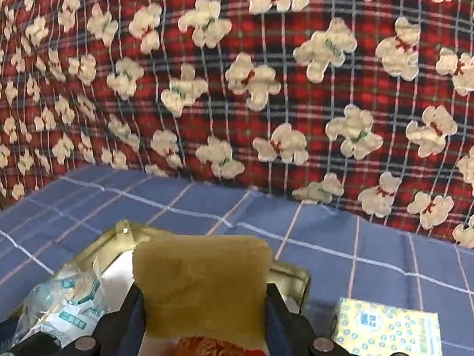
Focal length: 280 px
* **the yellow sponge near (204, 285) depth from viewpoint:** 10.6 cm
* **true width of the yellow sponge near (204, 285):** 5.4 cm
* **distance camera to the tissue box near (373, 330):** 15.2 cm
